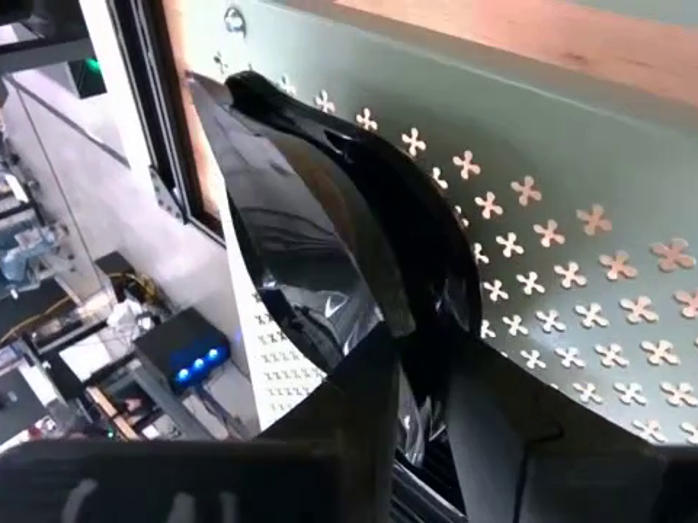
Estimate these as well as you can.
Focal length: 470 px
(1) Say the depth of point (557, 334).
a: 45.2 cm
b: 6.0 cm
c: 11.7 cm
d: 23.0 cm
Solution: c
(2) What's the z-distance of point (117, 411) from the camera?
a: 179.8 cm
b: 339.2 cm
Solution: b
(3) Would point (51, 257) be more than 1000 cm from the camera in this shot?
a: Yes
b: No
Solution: b
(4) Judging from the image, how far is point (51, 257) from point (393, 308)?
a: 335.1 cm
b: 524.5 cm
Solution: b
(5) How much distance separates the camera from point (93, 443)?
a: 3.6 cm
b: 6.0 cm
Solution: a
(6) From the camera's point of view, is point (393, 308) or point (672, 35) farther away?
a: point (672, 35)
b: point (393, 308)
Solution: a
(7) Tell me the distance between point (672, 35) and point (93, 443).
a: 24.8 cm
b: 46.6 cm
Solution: a
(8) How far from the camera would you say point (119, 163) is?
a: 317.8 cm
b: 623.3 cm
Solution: a
